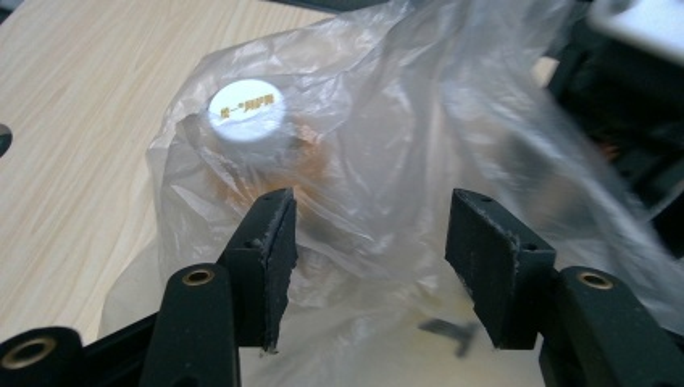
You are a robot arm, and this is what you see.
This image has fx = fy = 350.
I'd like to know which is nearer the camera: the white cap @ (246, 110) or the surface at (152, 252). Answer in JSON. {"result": "white cap @ (246, 110)"}
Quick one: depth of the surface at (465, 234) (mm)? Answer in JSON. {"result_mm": 95}
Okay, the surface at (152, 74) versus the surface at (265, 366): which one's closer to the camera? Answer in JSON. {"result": "surface at (265, 366)"}
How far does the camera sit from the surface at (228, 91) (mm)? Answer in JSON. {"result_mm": 133}
